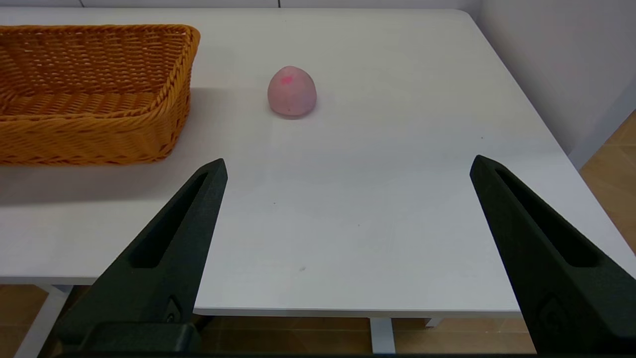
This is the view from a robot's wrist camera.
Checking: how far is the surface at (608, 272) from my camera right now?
approximately 7.3 centimeters
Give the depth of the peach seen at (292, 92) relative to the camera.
approximately 38.2 centimeters
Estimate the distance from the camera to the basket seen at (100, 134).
approximately 30.7 centimeters
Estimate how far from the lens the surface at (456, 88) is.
approximately 44.0 centimeters
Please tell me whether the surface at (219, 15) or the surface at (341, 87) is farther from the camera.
the surface at (219, 15)
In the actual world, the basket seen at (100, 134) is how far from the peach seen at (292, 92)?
approximately 20.4 centimeters
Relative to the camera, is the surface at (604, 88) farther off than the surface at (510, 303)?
yes
